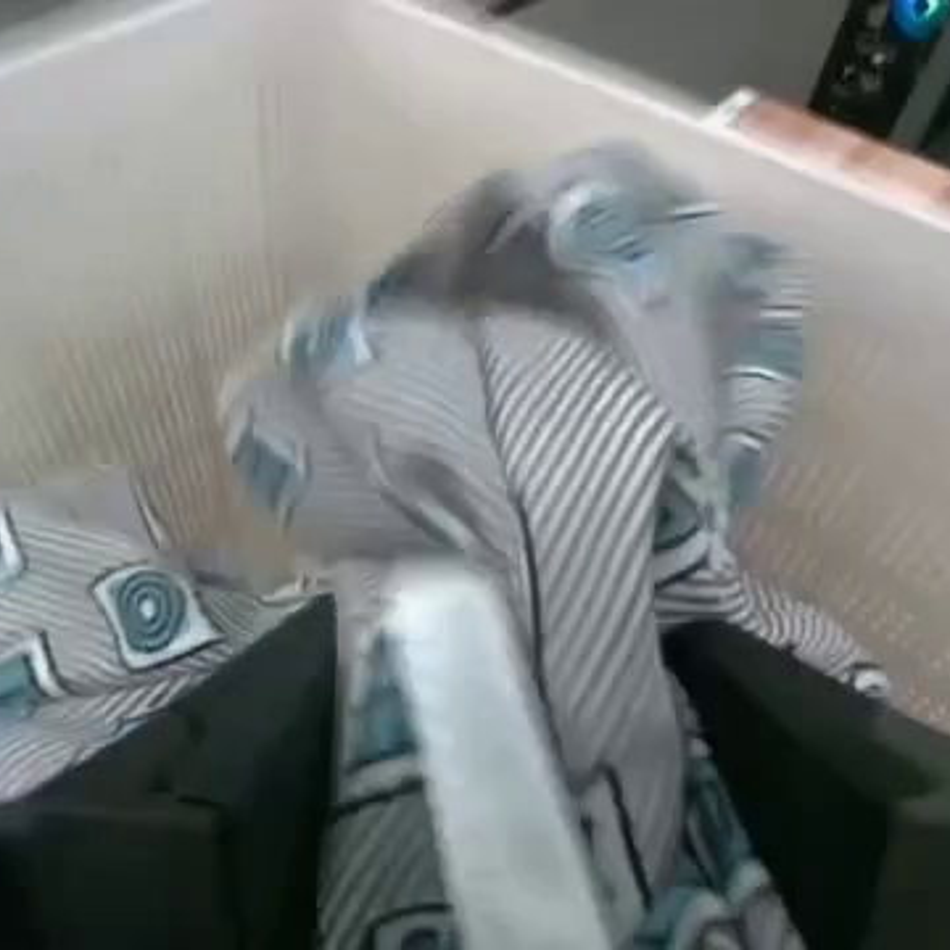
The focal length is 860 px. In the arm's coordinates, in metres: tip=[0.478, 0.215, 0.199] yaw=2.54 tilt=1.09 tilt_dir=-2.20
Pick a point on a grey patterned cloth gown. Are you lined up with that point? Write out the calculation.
Grey patterned cloth gown: at (555, 502)
Where the gripper would land if it went straight down: (507, 632)
Error right in the image ~ 0.003 m
Error up in the image ~ 0.004 m
Image right, in the arm's axes = (cos(yaw), sin(yaw)) = (cos(2.54), sin(2.54)) = (-0.824, 0.566)
Image up, in the arm's axes = (-sin(yaw), cos(yaw)) = (-0.566, -0.824)
Move = error right * image right + error up * image up = 0.003 * (-0.824, 0.566) + 0.004 * (-0.566, -0.824) = (-0.005, -0.002) m
Target = tip + move = (0.478, 0.215) + (-0.005, -0.002) = (0.473, 0.213) m
Distance to move = sqrt((-0.005)**2 + (-0.002)**2) = 0.005 m
Lined up (within 0.02 m)? 0.005 < 0.02, so yes
